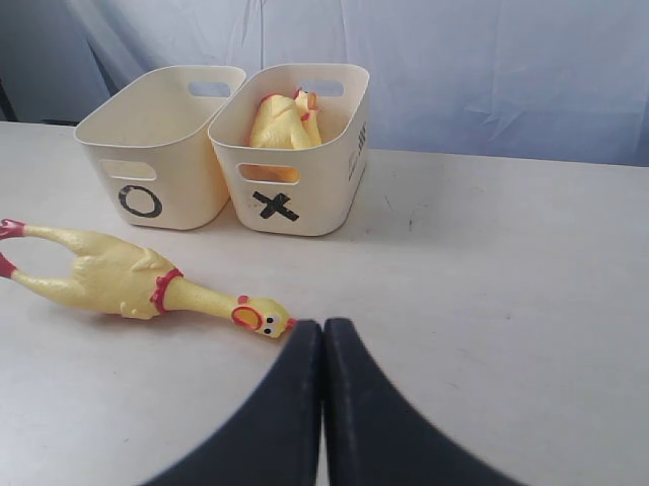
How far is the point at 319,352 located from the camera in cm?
9.8

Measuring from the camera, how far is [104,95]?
3.901 ft

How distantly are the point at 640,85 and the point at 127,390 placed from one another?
82.0cm

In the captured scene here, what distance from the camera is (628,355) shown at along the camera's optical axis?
503 mm

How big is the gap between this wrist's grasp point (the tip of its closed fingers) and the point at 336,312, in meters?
0.470

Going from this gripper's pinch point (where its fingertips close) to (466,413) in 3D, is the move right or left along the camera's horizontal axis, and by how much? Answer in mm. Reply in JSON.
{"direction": "right", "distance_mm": 136}

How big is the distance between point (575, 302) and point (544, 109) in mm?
401

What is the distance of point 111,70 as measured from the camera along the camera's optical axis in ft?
3.703

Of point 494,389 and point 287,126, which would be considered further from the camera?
point 287,126

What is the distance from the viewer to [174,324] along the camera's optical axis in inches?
23.32

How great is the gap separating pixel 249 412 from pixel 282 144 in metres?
0.626

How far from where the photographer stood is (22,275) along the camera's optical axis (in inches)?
23.16

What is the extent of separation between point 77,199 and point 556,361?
731mm

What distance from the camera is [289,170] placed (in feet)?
2.062

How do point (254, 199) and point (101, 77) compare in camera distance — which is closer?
point (254, 199)

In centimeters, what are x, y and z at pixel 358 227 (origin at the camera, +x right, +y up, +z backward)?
(5.0, -0.9, -69.8)

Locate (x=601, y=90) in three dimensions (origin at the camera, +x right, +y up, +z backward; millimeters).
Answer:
(436, 204, -787)

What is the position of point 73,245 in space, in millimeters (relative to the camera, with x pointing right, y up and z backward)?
(-279, -28, -564)

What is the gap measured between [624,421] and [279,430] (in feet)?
1.620

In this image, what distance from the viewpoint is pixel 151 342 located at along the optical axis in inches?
22.61

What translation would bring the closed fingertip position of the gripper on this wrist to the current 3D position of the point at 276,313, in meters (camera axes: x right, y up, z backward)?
(-0.048, -0.065, -0.404)

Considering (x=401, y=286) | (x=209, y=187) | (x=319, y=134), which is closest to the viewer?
(x=401, y=286)

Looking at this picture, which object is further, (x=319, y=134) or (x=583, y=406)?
(x=319, y=134)

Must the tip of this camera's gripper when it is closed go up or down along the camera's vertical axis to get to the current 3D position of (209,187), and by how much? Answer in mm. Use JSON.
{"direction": "up", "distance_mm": 78}

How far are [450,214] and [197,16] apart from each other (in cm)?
61.8

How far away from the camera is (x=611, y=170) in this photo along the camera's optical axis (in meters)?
0.741

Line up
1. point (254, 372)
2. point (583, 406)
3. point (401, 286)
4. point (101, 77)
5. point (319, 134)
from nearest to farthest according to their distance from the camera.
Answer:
1. point (583, 406)
2. point (254, 372)
3. point (401, 286)
4. point (319, 134)
5. point (101, 77)
